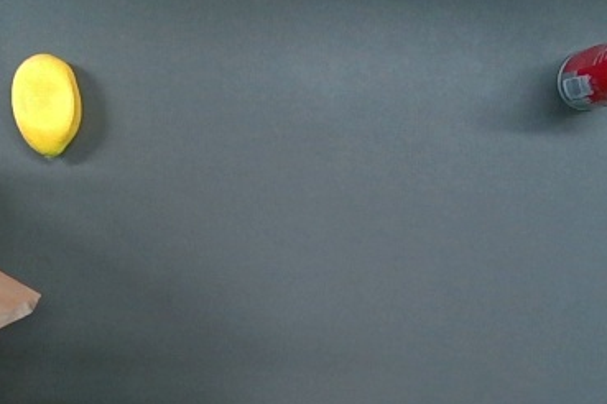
> Which direction of camera yaw, right or left, would bring the lemon closer to the middle of the image?
left
> After turning this image 90 degrees to the left, is the lemon in the bottom or top half?
bottom
